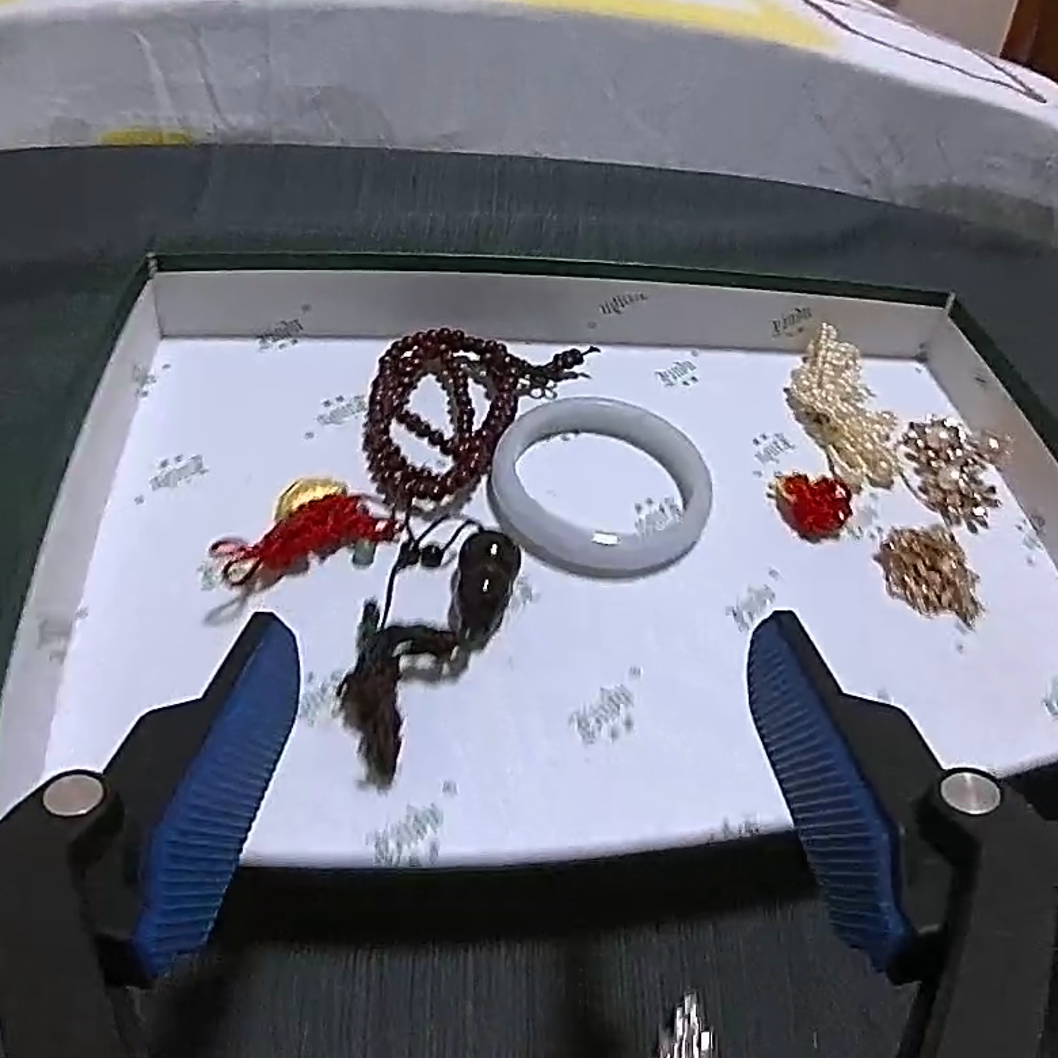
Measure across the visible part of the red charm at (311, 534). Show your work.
Actual size ~ 4.7 cm
Endpoints: (221, 568), (376, 510)
Size in pixels = sqrt((376 - 221)**2 + (568 - 510)**2) = 165 px
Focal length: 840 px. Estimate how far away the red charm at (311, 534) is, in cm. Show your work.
Distance = focal length * actual size / size in pixels = 840 * 4.7 / 165 = 23.9 cm
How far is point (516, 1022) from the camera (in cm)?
14.3
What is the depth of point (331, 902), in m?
0.157
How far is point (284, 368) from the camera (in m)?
0.289
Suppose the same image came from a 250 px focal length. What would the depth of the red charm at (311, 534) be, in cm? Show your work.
Distance = focal length * actual size / size in pixels = 250 * 4.7 / 165 = 7.1 cm
